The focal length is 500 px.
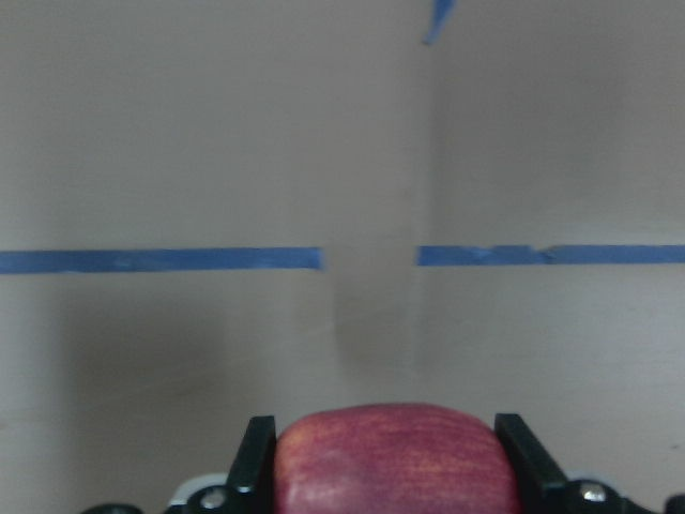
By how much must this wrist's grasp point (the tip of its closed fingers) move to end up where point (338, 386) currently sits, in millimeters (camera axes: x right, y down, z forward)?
(-16, 4, 81)

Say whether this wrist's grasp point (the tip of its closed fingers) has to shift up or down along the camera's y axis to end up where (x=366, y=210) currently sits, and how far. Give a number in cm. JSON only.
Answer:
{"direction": "up", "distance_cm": 8.0}

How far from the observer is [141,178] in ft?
0.714

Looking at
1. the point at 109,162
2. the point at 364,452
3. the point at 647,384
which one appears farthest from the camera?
the point at 647,384

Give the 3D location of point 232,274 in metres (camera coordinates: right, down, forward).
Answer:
(-0.052, 0.007, 0.228)

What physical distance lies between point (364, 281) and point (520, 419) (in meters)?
0.106

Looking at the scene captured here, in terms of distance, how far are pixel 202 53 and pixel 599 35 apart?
190 mm

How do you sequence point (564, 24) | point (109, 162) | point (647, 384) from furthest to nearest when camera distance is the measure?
point (647, 384) > point (564, 24) > point (109, 162)

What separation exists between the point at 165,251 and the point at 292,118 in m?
0.083

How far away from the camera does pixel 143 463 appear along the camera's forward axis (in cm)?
23.1

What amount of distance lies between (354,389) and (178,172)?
0.428 feet

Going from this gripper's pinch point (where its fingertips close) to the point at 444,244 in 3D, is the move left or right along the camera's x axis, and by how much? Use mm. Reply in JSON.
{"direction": "right", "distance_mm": 36}

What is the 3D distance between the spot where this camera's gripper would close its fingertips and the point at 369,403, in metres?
0.086

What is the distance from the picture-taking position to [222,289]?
0.748ft

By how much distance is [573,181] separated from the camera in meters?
0.250

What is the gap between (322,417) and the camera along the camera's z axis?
0.146 metres

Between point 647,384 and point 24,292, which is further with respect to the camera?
point 647,384

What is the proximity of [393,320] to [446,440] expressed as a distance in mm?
107

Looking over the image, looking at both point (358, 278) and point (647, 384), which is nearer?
point (358, 278)

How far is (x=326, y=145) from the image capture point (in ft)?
0.749

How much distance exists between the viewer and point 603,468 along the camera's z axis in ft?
0.888

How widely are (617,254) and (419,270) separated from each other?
0.107 metres

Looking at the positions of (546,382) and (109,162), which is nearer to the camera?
(109,162)

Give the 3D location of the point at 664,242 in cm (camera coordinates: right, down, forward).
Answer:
(16.8, -0.9, 26.1)

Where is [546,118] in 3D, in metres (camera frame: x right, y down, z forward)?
(0.099, -0.069, 0.244)

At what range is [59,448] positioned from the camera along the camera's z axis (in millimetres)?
224

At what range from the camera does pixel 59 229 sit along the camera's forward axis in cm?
21.5
